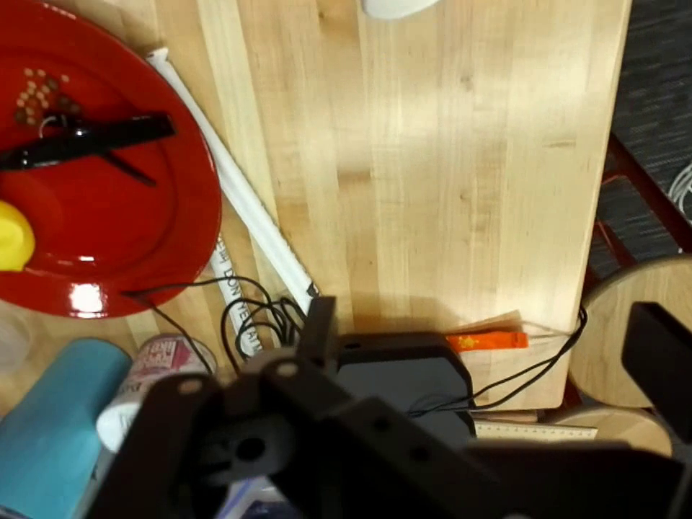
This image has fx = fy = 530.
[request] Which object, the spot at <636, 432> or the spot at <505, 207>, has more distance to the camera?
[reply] The spot at <636, 432>
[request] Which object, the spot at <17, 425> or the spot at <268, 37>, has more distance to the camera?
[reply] The spot at <17, 425>
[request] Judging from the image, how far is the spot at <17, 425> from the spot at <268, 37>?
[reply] 35.5 cm
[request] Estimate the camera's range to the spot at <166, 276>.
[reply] 45.4 cm
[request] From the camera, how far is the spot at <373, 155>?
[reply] 40.6 cm
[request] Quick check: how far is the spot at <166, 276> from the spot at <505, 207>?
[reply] 28.6 cm
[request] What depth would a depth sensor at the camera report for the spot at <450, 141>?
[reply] 39.6 cm
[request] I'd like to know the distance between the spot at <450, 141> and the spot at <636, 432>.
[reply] 90.4 cm
